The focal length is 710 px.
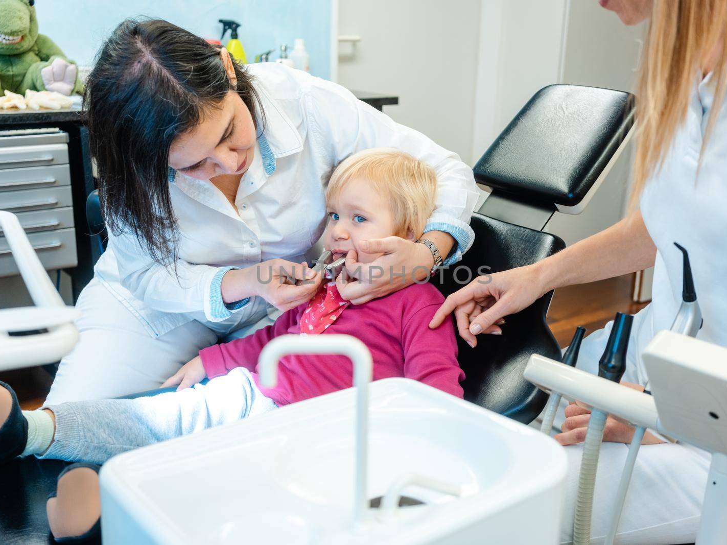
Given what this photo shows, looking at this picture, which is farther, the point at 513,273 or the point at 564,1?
the point at 564,1

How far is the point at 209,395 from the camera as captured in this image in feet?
4.04

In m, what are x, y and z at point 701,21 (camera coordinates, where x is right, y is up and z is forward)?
(0.35, 0.26, 0.74)

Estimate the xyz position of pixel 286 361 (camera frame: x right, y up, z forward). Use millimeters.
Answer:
(-139, -163, 1300)

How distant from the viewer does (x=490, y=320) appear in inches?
48.6

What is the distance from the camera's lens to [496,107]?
3.66m

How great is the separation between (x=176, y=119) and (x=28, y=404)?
1515 millimetres

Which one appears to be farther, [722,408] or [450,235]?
[450,235]

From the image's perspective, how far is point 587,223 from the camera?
3.66m

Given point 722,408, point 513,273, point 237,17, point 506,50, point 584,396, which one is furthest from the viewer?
point 506,50

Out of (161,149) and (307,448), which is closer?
(307,448)

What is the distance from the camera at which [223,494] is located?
0.52 meters

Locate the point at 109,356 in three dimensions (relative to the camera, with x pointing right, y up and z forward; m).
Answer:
(-0.52, -0.17, 1.47)

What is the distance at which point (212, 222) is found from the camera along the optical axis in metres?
1.41

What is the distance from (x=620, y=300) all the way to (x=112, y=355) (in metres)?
2.55

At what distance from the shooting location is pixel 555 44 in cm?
325

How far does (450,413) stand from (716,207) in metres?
0.54

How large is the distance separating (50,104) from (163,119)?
1300 mm

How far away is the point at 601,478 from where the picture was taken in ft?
3.37

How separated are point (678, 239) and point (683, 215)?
0.04 meters

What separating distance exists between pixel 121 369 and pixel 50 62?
54.6 inches

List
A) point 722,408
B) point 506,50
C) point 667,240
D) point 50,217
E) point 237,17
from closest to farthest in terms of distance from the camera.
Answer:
1. point 722,408
2. point 667,240
3. point 50,217
4. point 237,17
5. point 506,50

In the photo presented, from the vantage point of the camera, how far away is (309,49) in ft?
10.3
